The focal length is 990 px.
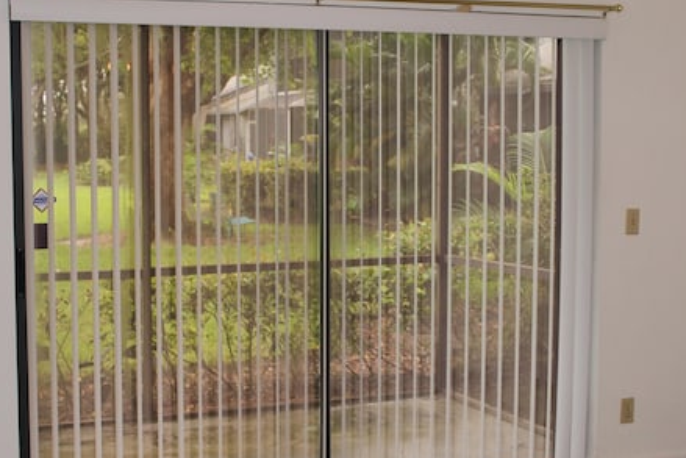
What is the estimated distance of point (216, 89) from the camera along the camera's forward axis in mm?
3643

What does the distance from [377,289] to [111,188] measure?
43.4 inches

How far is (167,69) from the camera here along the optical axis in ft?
11.7

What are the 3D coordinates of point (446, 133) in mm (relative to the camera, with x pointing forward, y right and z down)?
(3962, 412, -381)

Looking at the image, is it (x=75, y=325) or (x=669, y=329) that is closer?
(x=75, y=325)

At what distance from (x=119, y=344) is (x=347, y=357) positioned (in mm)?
883

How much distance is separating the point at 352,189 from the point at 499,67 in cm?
80

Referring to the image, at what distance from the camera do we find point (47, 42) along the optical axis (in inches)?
136

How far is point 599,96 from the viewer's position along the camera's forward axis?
418cm

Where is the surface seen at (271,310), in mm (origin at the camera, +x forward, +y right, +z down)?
(3793, -273, 309)

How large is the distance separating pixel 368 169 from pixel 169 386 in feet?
3.64

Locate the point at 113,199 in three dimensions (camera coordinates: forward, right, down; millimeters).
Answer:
(3561, -820, -106)

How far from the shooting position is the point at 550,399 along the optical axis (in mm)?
4267

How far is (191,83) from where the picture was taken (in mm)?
3614

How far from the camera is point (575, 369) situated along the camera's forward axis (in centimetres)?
427

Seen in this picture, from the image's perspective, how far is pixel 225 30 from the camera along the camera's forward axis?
3632 mm

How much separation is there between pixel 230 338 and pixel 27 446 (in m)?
0.80

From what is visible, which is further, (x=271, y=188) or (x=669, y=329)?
(x=669, y=329)

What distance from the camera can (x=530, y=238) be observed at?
4.14 meters

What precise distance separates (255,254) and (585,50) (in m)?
1.64

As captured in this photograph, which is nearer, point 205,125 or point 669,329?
point 205,125
